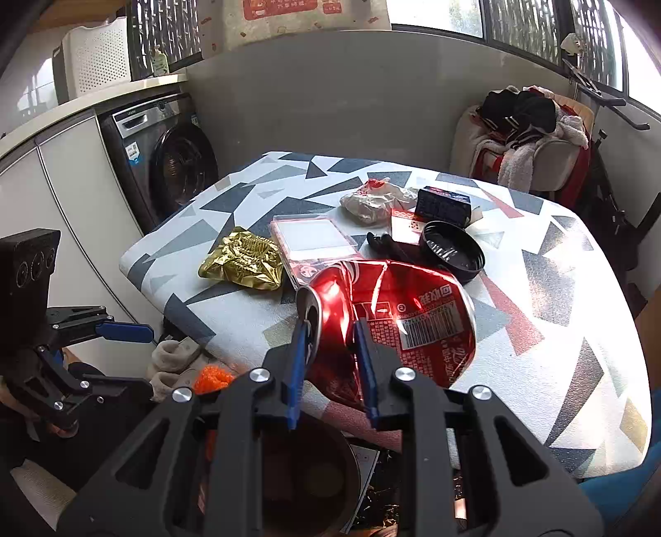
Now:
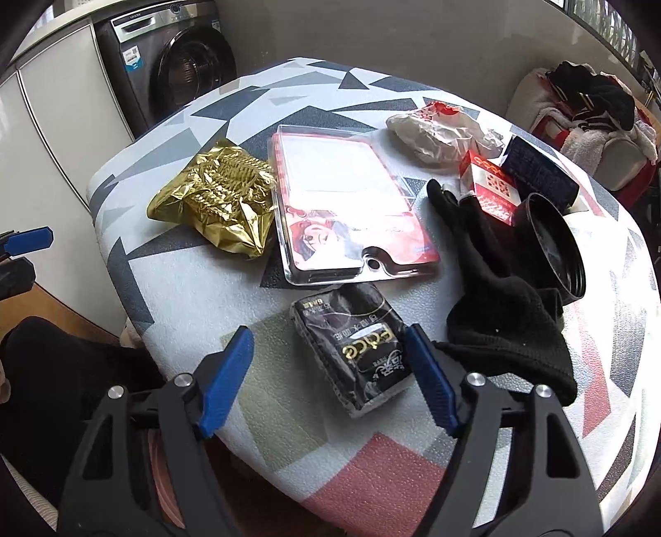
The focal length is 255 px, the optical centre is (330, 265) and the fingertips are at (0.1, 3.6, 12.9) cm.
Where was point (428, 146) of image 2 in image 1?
[366, 212]
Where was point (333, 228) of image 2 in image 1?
[315, 266]
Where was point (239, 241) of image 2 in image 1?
[265, 282]
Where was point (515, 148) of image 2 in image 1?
[421, 197]
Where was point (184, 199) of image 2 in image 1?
[224, 264]
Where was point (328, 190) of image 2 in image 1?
[309, 249]
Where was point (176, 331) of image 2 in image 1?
[233, 335]
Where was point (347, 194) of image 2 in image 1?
[320, 249]
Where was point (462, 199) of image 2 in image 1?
[382, 238]
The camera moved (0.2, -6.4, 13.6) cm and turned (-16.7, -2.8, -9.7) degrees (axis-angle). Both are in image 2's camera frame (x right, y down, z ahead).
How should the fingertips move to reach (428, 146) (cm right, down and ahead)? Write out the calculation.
Match in image 1: (366, 212)
Lens distortion: too large to triangulate
Estimated depth ≈ 22.0 cm
Right of the camera ≈ 9.7 cm
Down from the camera ≈ -11.8 cm
Offset = (right, down, depth) − fingertips = (9.7, -11.8, 22.0) − (0.1, 3.6, 12.9) = (9.6, -15.4, 9.1) cm
Is that point where the fingertips would close? no
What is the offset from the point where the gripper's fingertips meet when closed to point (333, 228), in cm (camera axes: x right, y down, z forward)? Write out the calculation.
Match in image 1: (315, 266)
Lens distortion: small
Without the rotation = (315, 266) rotated by (16.7, 2.8, 9.7) degrees = (334, 188)
Disparity in y = 188 − 228 = -40 px
Pixels from centre = 188 − 265 = -77 px
Depth = (focal length × move down − pixels from centre × move ahead) / disparity = (255 × (-6.4) − (-77) × 13.6) / (-40) = (-1632 − (-1047.2)) / (-40) = -584.8 / (-40) = 14.6 cm
Right of the camera = (x − centre x) × depth / focal length = (333 − 330) × 14.6 / 255 = 0.2 cm
Down from the camera = (y − centre y) × depth / focal length = (228 − 265) × 14.6 / 255 = -2.1 cm
Offset = (right, down, depth) − fingertips = (0.2, -2.1, 14.6) − (0.1, 3.6, 12.9) = (0.1, -5.7, 1.7) cm
Is that point where the fingertips would close? no
